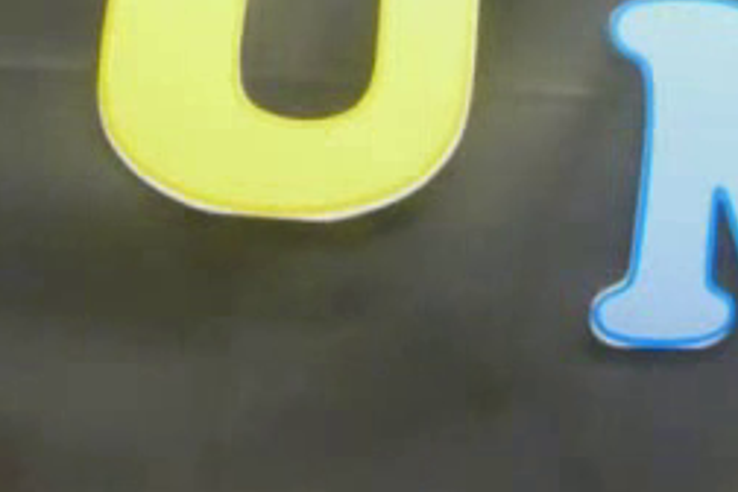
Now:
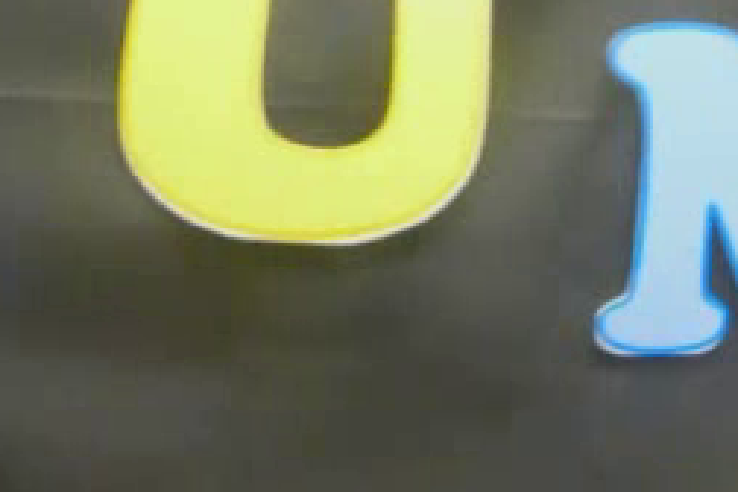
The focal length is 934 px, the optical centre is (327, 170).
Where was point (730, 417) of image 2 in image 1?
[736, 416]
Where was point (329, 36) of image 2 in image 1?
[313, 5]
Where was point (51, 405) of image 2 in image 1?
[27, 382]
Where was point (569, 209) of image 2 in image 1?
[567, 190]
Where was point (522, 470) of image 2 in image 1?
[509, 463]
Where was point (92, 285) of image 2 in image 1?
[70, 261]
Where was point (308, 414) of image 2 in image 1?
[287, 398]
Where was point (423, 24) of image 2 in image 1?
out of view
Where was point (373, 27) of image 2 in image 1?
out of view
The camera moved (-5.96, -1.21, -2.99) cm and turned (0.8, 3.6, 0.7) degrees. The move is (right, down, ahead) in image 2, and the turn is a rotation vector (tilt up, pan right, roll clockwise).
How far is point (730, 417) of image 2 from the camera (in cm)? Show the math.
In image 1: (736, 416)
Lens distortion: too large to triangulate
Depth by eye ≈ 73.9 cm
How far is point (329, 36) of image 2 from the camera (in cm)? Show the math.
In image 1: (313, 5)
Lens distortion: too large to triangulate
Depth by eye ≈ 81.0 cm
